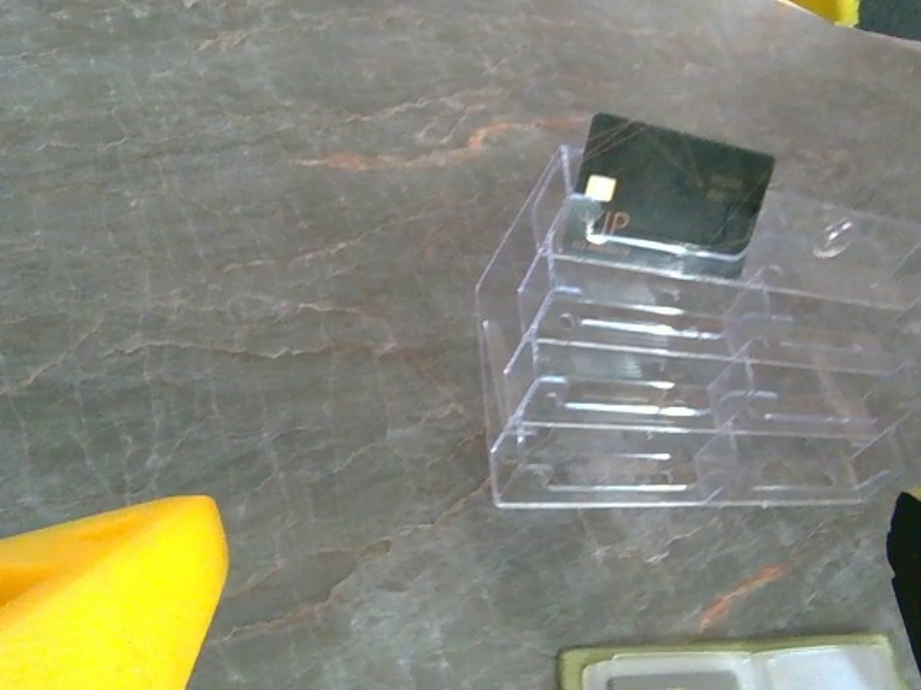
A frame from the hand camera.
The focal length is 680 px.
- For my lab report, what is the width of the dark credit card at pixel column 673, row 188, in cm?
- I'd say 4.3 cm.
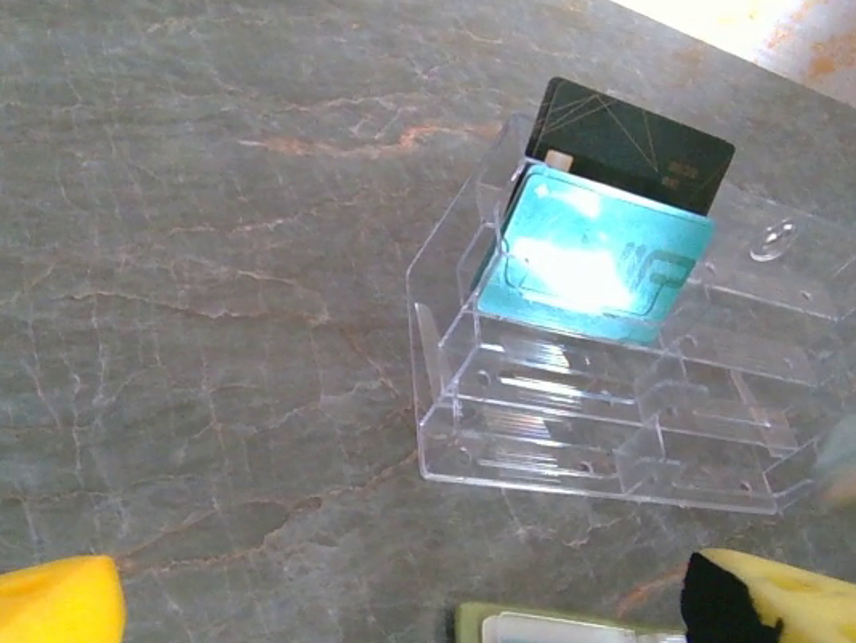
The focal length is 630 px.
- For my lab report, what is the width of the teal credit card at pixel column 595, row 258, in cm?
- I'd say 5.7 cm.
